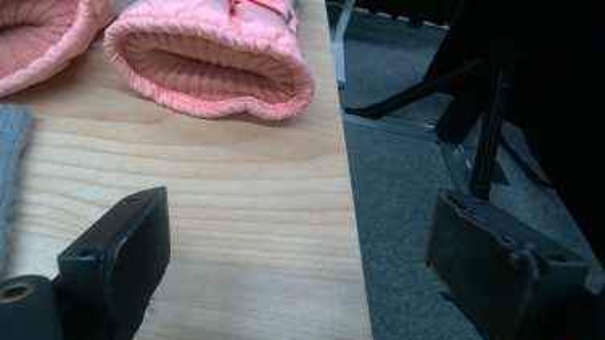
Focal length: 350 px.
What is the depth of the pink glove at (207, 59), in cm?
16.6
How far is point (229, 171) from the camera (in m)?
0.161
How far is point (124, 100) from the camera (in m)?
0.183
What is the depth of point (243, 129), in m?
0.182
